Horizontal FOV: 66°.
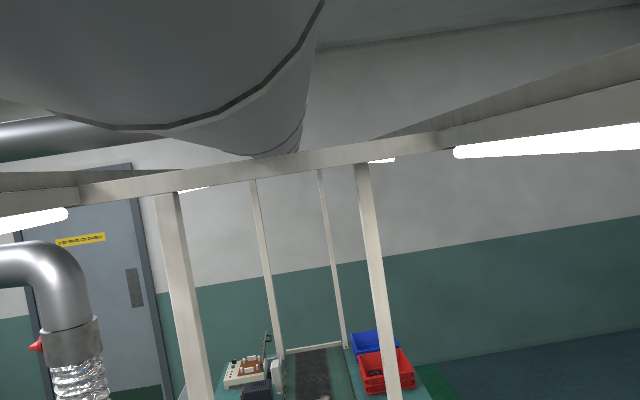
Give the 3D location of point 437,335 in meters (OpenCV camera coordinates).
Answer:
(1.022, 1.178, 4.280)

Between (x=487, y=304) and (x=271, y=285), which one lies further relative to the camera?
(x=487, y=304)

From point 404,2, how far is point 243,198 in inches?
77.82

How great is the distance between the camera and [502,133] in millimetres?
659

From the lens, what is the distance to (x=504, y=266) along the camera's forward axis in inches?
168.06

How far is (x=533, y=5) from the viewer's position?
371.7 centimetres

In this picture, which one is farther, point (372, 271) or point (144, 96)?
point (372, 271)

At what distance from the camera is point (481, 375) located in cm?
393.9

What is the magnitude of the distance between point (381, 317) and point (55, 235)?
3.775 meters

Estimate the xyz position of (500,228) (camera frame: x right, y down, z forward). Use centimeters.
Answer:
(155.8, 24.6, 424.7)

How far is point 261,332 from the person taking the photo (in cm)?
420.0

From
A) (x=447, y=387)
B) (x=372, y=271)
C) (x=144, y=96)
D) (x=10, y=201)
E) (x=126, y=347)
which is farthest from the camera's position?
(x=126, y=347)

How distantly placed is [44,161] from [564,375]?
14.543ft

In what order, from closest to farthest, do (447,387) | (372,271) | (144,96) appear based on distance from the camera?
(144,96) < (372,271) < (447,387)

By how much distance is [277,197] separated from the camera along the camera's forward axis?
4.133 meters

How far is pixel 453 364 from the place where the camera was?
4.211 meters

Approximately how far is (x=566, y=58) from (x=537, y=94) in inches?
164.48

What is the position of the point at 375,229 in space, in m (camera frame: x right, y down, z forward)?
(0.115, 0.061, 1.019)

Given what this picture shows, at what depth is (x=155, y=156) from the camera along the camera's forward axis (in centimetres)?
406.0

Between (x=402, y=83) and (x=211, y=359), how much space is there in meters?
2.840

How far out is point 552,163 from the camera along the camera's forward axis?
4232mm

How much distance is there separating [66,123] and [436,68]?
362.1 centimetres
